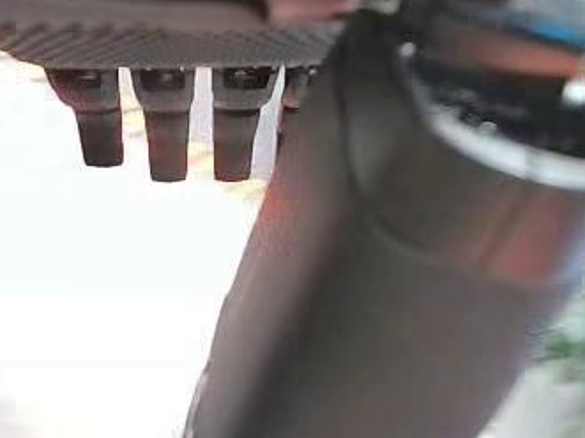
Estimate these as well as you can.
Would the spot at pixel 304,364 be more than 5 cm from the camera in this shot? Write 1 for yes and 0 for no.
1
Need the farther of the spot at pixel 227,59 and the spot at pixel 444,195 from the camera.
spot at pixel 227,59
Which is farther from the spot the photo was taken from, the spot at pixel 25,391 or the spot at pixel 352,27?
spot at pixel 25,391
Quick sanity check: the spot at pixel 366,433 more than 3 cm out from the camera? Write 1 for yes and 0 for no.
1
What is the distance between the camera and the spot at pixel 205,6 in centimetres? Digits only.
5.7
